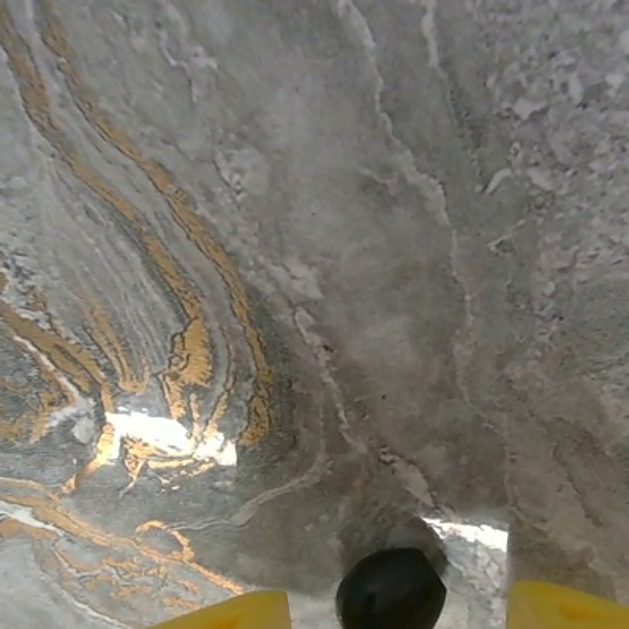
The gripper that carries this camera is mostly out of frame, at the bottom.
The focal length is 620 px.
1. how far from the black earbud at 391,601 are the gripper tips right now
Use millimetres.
4 millimetres
